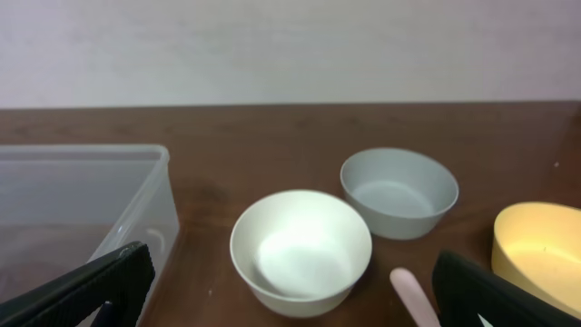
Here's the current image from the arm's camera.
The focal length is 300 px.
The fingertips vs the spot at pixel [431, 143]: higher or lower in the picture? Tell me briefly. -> In the picture, the fingertips appear lower than the spot at pixel [431, 143].
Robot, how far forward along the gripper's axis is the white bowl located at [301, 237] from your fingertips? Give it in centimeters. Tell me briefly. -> 17.5 centimeters.
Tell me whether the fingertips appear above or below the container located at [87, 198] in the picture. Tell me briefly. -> In the picture, the fingertips are below the container located at [87, 198].
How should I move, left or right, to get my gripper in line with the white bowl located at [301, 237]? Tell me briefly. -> For the white bowl located at [301, 237], it's right.
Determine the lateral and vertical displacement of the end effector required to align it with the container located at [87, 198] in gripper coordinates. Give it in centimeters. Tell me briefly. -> Move 21.2 centimeters to the left and 9.1 centimeters down.
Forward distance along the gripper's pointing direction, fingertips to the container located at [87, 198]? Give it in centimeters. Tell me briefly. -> 19.1 centimeters forward.
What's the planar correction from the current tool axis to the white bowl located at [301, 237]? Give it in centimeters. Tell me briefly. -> Move 1.3 centimeters to the right and 12.7 centimeters down.
